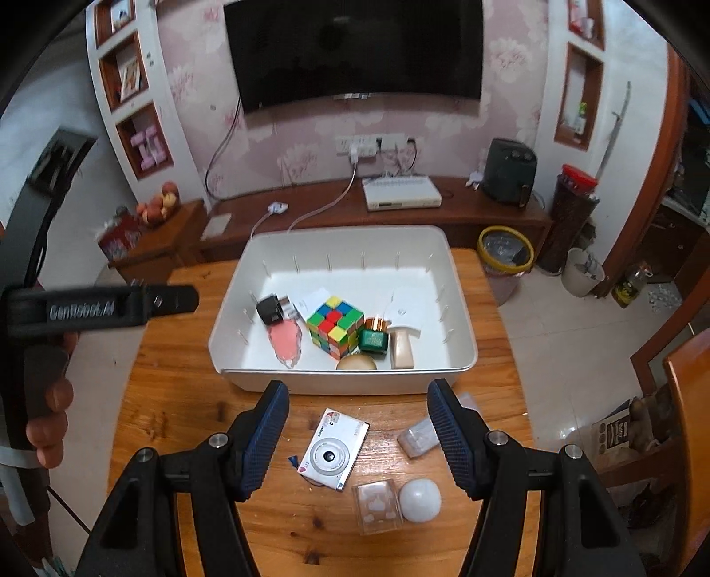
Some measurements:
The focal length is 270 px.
Question: Find the real distance, not the image one, between the green jar at [374, 341] and the point at [156, 157]. Answer in mm. A rough figure will do. Reply in plain English.
Answer: Straight line: 1467 mm.

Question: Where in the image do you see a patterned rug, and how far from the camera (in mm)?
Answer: I can't find the patterned rug in this picture.

Question: Work out how far the point at [283, 354] is from the camera's viewpoint. Answer in mm. A rough figure will do. Reply in plain English.
Answer: It's roughly 354 mm from the lens.

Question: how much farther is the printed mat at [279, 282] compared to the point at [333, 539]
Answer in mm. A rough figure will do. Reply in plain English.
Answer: I can't see the printed mat here.

